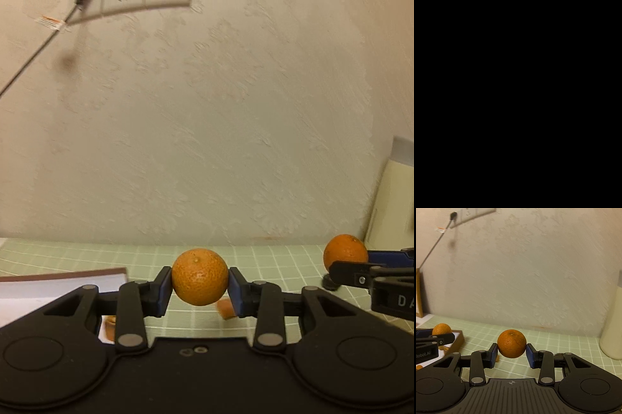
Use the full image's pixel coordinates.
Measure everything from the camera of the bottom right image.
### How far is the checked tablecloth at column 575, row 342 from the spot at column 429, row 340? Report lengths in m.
Roughly 0.414 metres.

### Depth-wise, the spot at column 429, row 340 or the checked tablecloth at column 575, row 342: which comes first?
The spot at column 429, row 340, it seems.

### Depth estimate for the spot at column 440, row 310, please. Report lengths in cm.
Roughly 64.0 centimetres.

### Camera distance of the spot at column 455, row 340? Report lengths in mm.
I'd estimate 337 millimetres.

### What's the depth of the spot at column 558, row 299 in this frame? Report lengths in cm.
About 41.1 centimetres.

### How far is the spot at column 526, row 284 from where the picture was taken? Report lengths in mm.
About 428 millimetres from the camera.

